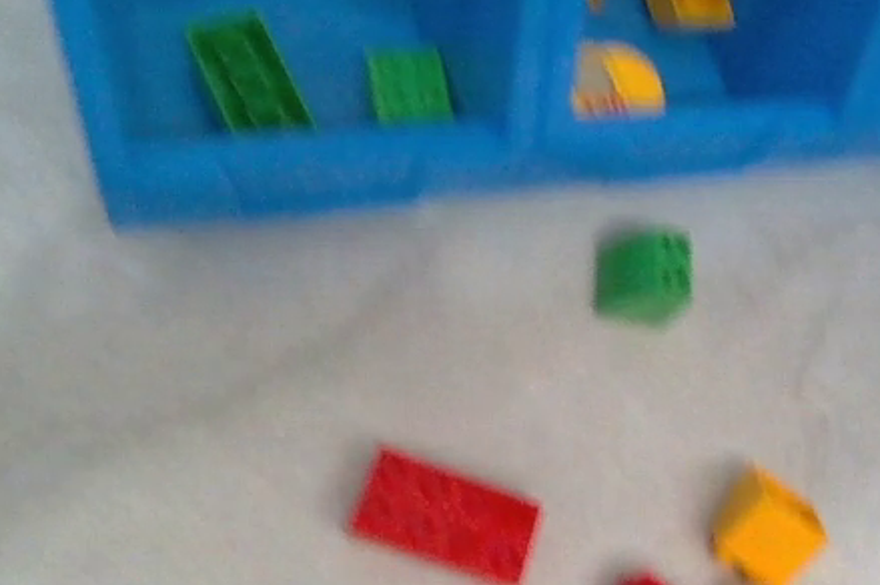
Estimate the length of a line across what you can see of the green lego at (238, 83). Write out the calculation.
True size: about 3.1 cm
Opposite edges: (213, 96), (281, 62)
Apparent size = sqrt((281 - 213)^2 + (96 - 62)^2) = 76 px
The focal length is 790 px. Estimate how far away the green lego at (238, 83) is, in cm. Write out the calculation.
Distance from the camera = focal length * true size / apparent size = 790 * 3.1 / 76 = 32.2 cm
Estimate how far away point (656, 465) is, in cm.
32.4
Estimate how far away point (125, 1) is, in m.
0.331
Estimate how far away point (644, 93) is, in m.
0.342
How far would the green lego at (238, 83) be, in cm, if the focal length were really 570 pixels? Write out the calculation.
Distance from the camera = focal length * true size / apparent size = 570 * 3.1 / 76 = 23.2 cm
